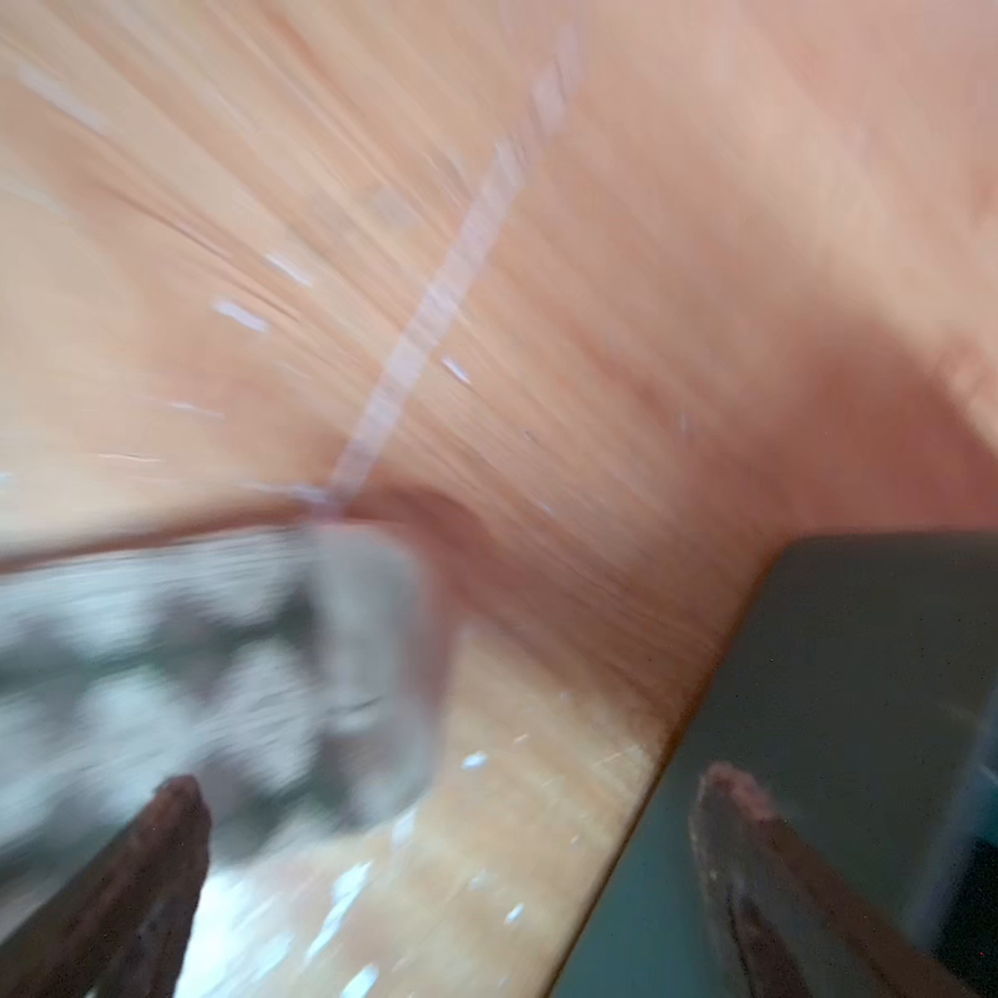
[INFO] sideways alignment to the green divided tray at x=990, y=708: Right: 0.116 meters.
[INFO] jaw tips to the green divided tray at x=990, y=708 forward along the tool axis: 0.024 meters.
